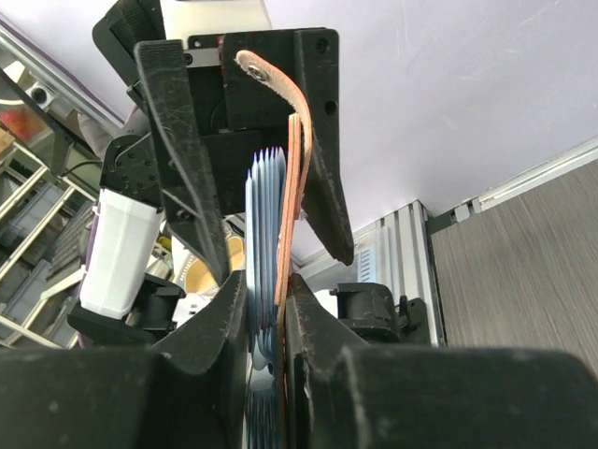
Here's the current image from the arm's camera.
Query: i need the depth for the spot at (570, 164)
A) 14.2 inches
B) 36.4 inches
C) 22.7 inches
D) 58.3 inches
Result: C) 22.7 inches
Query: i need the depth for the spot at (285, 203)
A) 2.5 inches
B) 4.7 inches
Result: B) 4.7 inches
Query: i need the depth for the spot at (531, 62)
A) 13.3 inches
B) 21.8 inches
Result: B) 21.8 inches
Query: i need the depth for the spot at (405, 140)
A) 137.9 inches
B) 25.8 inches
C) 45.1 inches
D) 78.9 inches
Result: B) 25.8 inches
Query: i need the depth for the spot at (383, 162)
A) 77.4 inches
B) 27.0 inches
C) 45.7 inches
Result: B) 27.0 inches
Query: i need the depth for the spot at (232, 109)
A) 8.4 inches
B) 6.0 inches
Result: A) 8.4 inches
